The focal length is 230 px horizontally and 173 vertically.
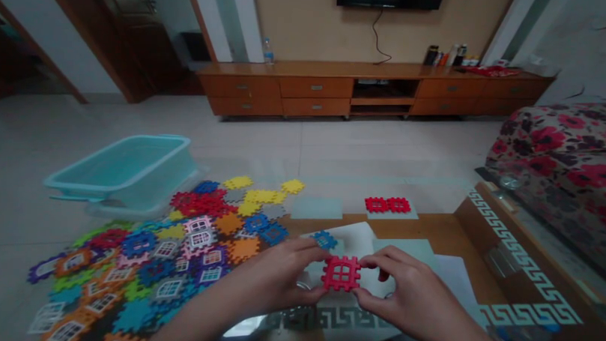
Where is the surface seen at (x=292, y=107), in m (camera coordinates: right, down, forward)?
(-0.075, -0.637, 1.766)

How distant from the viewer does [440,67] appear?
1.821 metres

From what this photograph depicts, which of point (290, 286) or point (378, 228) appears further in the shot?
point (378, 228)

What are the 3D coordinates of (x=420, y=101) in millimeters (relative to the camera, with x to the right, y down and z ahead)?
(875, -683, 1590)

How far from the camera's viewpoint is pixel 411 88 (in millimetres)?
1878

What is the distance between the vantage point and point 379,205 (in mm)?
563

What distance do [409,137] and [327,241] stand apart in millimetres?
1461

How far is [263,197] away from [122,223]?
1.018 feet

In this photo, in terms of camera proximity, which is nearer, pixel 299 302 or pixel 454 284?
pixel 299 302

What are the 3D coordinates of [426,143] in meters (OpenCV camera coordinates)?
(0.898, -0.256, 1.568)

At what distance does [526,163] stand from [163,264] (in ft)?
4.334

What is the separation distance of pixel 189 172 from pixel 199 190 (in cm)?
8.3

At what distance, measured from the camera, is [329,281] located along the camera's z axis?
1.065 feet

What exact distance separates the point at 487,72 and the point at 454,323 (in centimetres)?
214.1

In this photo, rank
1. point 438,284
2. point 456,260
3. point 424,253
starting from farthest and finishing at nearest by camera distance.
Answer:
point 456,260 > point 424,253 > point 438,284

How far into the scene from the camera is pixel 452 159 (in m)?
1.398

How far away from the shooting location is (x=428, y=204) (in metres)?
0.999

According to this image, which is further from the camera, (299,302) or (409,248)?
(409,248)

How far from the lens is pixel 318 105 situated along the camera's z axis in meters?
1.745

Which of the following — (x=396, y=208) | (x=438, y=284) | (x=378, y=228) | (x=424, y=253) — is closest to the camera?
(x=438, y=284)

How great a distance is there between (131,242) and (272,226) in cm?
27.4

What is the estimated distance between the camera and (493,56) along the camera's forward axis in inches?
64.32

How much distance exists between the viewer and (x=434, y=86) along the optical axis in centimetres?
153.2
